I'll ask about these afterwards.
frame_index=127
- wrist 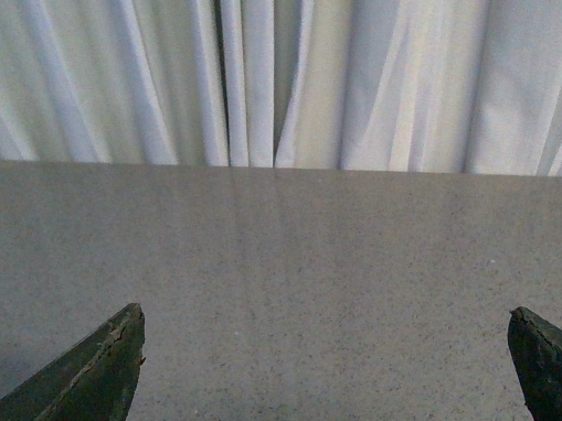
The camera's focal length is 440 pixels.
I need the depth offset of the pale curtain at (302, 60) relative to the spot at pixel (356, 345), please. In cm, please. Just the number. 21.0
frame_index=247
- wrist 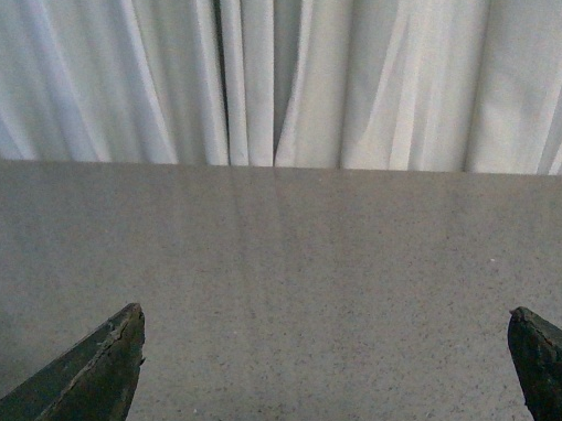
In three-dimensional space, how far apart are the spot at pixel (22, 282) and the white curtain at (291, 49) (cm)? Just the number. 43.0
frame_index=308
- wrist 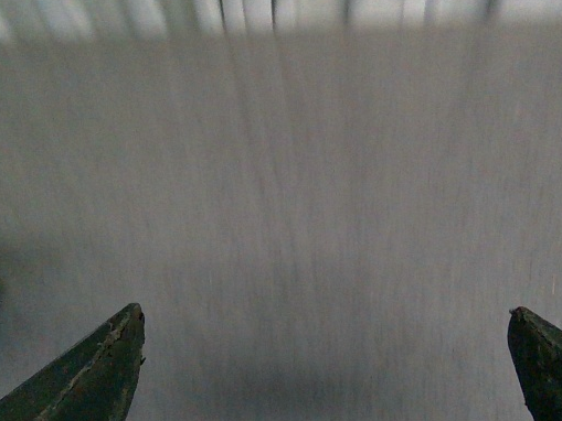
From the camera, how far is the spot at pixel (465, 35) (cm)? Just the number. 53.8
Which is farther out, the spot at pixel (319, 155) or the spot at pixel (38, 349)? spot at pixel (319, 155)
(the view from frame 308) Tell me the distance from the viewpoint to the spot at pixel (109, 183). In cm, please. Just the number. 41.5
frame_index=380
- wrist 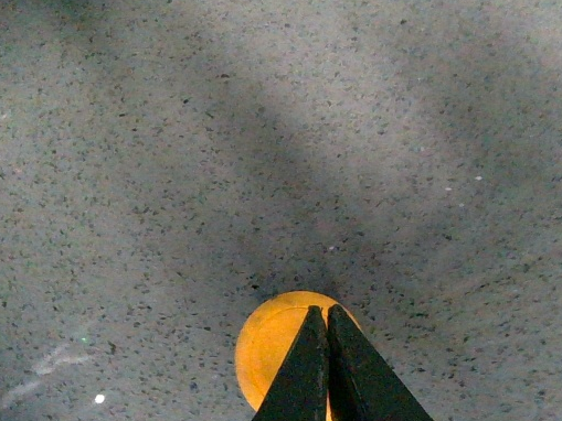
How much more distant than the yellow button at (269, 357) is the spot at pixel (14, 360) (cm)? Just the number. 8.8
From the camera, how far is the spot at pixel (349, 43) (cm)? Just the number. 23.5
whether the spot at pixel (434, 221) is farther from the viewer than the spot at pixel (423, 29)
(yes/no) no
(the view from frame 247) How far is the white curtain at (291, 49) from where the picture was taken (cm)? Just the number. 59.0
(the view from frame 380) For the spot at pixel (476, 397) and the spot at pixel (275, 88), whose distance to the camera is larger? spot at pixel (275, 88)
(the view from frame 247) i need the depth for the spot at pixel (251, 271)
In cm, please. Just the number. 47.1
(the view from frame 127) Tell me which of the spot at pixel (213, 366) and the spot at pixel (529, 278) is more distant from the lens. spot at pixel (529, 278)
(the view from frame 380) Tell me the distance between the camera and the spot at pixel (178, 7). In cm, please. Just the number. 26.4
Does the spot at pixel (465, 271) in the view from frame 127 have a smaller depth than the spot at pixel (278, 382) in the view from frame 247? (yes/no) no
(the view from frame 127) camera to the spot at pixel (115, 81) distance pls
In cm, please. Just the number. 68.7
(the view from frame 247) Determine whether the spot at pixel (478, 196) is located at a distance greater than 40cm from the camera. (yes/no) yes
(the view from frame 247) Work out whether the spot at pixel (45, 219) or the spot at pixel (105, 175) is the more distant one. spot at pixel (105, 175)
